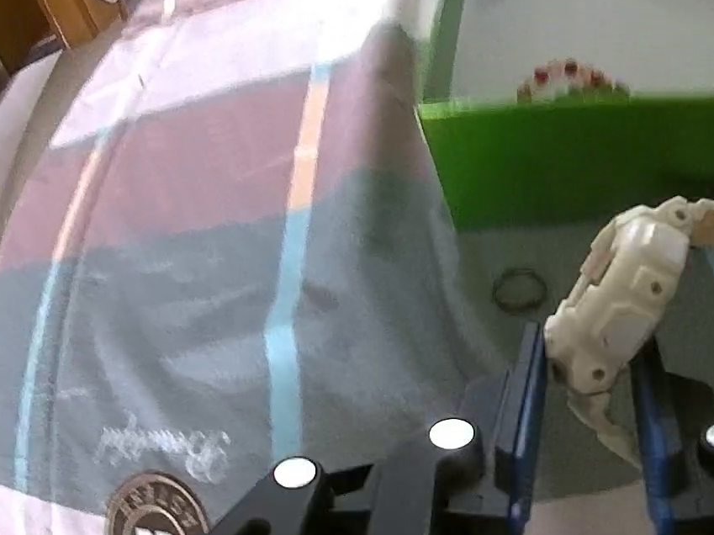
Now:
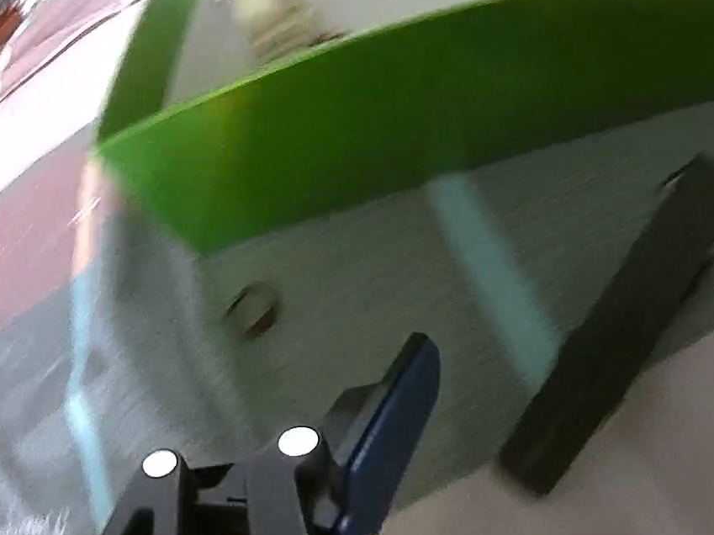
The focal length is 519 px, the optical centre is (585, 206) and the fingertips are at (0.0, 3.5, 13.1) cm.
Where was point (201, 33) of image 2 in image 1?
[467, 29]
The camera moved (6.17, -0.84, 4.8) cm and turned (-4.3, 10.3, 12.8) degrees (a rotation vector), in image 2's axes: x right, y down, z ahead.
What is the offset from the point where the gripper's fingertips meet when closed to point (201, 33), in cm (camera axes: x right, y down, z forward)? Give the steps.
Same point in image 1: (467, 29)
Lens distortion: too large to triangulate
Depth by eye: about 20.3 cm
Right of the camera: about -20.0 cm
Down from the camera: about -9.0 cm
Offset = (right, down, depth) - fingertips = (-20.0, -9.0, 20.3) - (0.0, 3.5, 13.1) = (-20.0, -12.5, 7.2) cm
Between the fingers? no
